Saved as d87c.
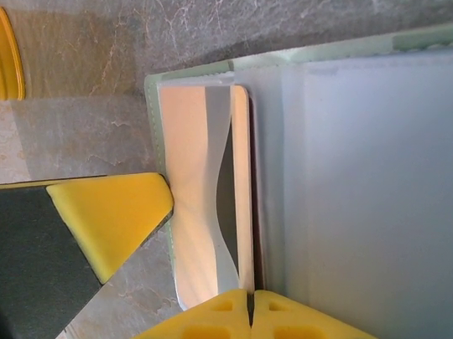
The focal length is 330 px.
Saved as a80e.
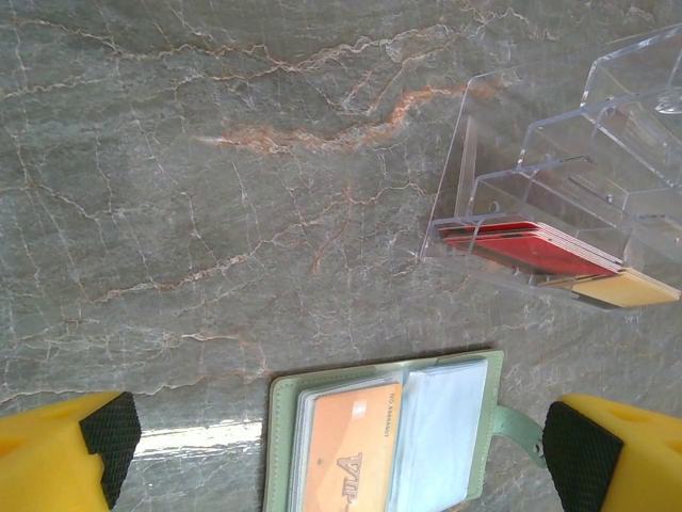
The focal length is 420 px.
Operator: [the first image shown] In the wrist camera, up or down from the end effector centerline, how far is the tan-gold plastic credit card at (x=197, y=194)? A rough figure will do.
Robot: up by 2 cm
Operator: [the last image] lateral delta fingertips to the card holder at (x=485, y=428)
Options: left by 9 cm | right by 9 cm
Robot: right by 9 cm
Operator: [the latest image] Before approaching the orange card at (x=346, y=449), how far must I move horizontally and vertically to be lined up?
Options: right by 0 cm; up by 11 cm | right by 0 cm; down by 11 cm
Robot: right by 0 cm; down by 11 cm
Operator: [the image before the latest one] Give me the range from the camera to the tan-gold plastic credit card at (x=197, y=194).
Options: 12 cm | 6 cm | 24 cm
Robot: 12 cm
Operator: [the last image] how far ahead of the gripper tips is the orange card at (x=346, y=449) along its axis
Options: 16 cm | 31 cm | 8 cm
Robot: 8 cm
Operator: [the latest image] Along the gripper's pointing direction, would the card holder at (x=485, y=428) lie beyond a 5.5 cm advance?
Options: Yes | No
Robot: Yes
